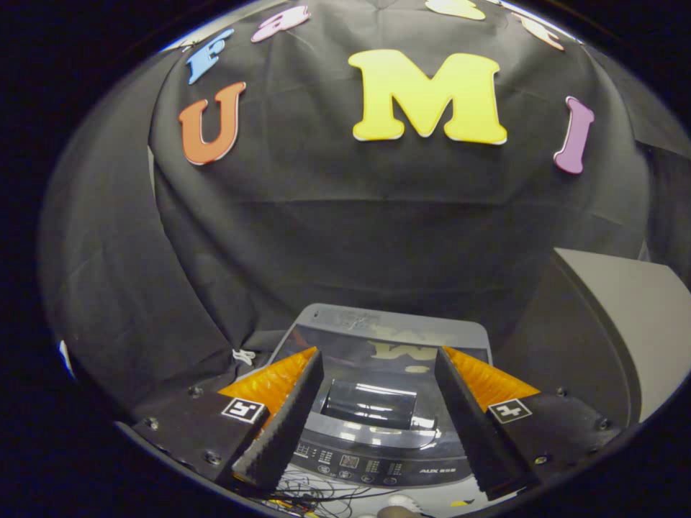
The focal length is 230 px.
**Depth-wise, which is further back, the point at [461, 361] or the point at [463, 108]?**
point at [463, 108]

**Quick one: depth of the point at [301, 280], in m? Just the number.**
0.773

**Check: the point at [545, 288] nearer than 0.09 m to camera?**
No.

**Next, the distance between the point at [575, 275] and the point at [448, 157]. Answer in m. Just the number.**
0.401

**which of the point at [575, 275] and the point at [449, 226] does the camera see from farther away**
point at [449, 226]

